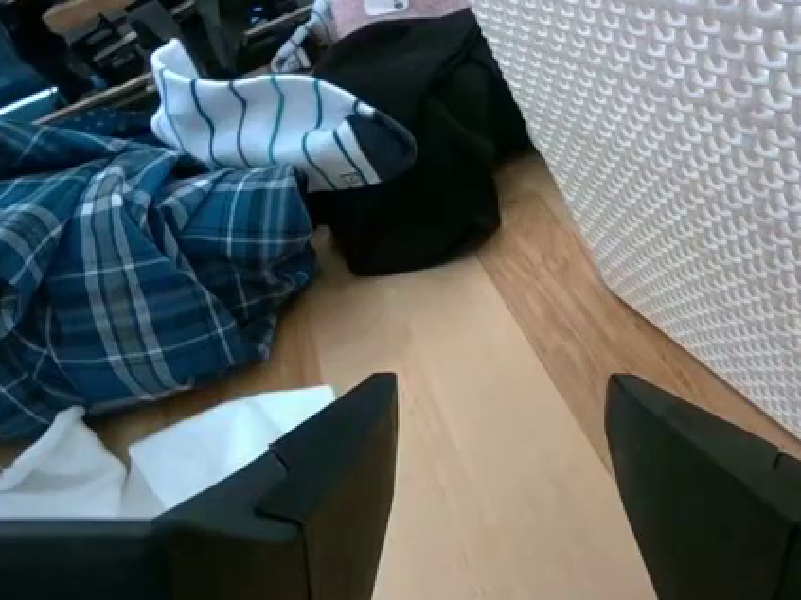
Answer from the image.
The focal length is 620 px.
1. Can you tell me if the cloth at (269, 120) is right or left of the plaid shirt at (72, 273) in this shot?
right
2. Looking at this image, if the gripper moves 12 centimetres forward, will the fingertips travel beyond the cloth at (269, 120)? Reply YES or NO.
NO
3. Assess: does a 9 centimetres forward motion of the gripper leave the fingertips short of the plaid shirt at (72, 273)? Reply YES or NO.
YES
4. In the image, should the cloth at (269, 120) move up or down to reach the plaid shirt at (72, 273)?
down
